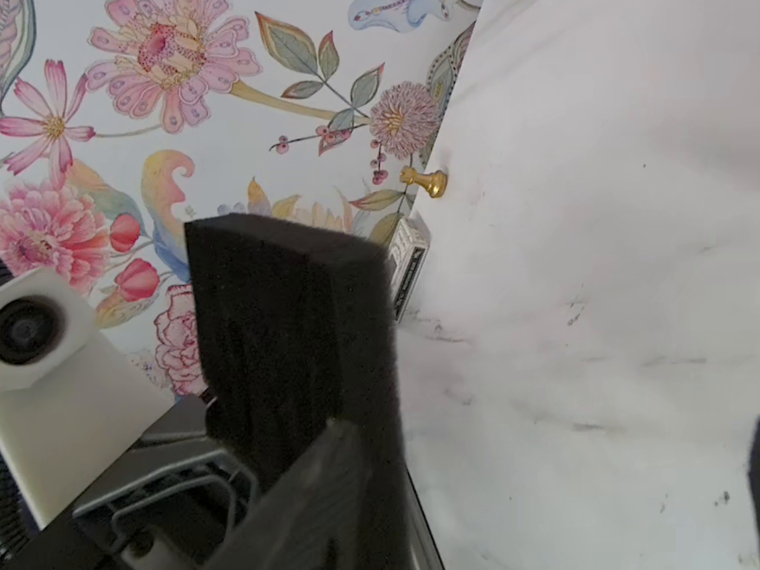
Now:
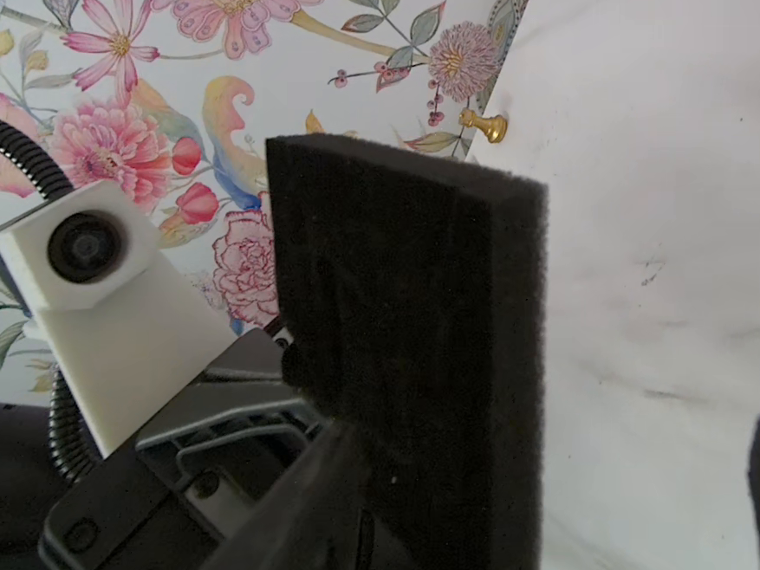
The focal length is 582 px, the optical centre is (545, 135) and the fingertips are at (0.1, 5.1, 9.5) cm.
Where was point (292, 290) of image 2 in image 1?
[211, 354]
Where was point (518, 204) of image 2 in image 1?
[361, 265]
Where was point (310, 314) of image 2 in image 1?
[226, 373]
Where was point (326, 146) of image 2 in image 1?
[235, 233]
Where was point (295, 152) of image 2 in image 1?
[205, 232]
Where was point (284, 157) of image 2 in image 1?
[198, 237]
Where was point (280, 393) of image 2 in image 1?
[206, 447]
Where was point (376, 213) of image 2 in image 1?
[267, 280]
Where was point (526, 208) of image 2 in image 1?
[370, 268]
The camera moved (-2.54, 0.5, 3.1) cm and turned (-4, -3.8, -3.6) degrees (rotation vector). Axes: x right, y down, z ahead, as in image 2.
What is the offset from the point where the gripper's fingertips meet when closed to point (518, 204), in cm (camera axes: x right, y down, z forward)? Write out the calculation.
In image 1: (361, 265)
Lens distortion: small
Corrected for the turn = (361, 265) rotated by (4, 3.8, 3.6) degrees = (398, 211)
Disparity in x = 398 - 518 = -120 px
Pixels from centre = 398 - 545 = -147 px
Depth = (focal length * move right - pixels from centre * move ahead) / disparity = (582 * (-2.54) - (-147) * 3.1) / (-120) = (-1478.28 - (-455.7)) / (-120) = -1022.58 / (-120) = 8.5 cm
Right of the camera = (x - centre x) * depth / focal length = (518 - 545) * 8.5 / 582 = -0.4 cm
Down from the camera = (y - centre y) * depth / focal length = (204 - 135) * 8.5 / 582 = 1.0 cm
From the fingertips = (right, down, depth) - fingertips = (-0.4, 1.0, 8.5) - (0.1, 5.1, 9.5) = (-0.5, -4.1, -1.0) cm
Between the fingers? no
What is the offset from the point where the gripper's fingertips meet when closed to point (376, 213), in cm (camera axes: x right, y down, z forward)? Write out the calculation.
In image 1: (267, 280)
Lens distortion: small
Corrected for the turn = (267, 280) rotated by (4, 3.8, 3.6) degrees = (310, 218)
Disparity in x = 310 - 376 = -66 px
Pixels from centre = 310 - 545 = -235 px
Depth = (focal length * move right - pixels from centre * move ahead) / disparity = (582 * (-2.54) - (-235) * 3.1) / (-66) = (-1478.28 - (-728.5)) / (-66) = -749.78 / (-66) = 11.4 cm
Right of the camera = (x - centre x) * depth / focal length = (376 - 545) * 11.4 / 582 = -3.3 cm
Down from the camera = (y - centre y) * depth / focal length = (213 - 135) * 11.4 / 582 = 1.5 cm
From the fingertips = (right, down, depth) - fingertips = (-3.3, 1.5, 11.4) - (0.1, 5.1, 9.5) = (-3.4, -3.6, 1.9) cm
Between the fingers? no
